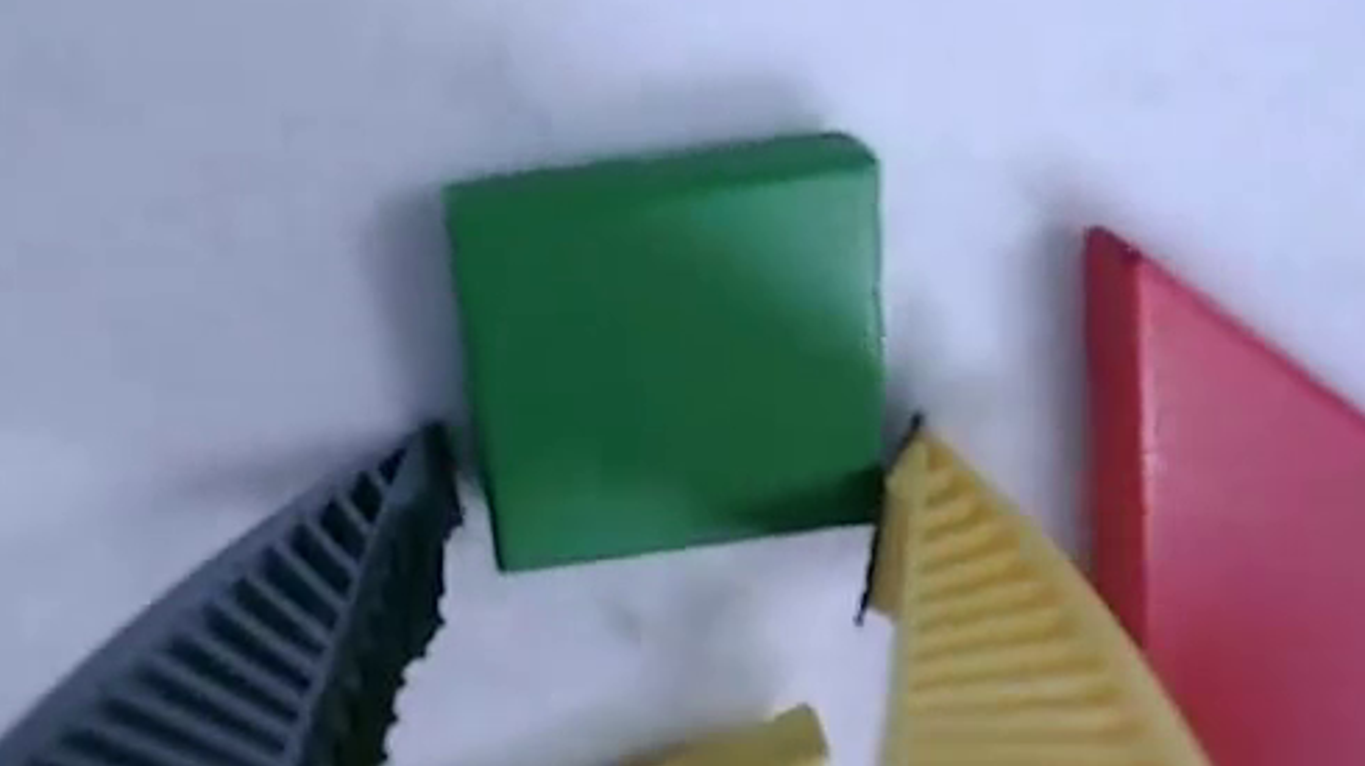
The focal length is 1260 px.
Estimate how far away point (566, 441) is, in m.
0.11
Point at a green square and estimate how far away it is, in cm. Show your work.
Location: (669, 310)
Opposite edges: (469, 377), (878, 323)
Span in the image = sqrt((878 - 469)**2 + (377 - 323)**2) = 413 px
Physical span ~ 3.5 cm
Depth = focal length * physical span / span in the image = 1260 * 3.5 / 413 = 10.7 cm
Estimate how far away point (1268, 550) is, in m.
0.12
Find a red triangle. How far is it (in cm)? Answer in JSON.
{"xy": [1241, 483], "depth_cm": 11.6}
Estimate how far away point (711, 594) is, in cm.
12.4
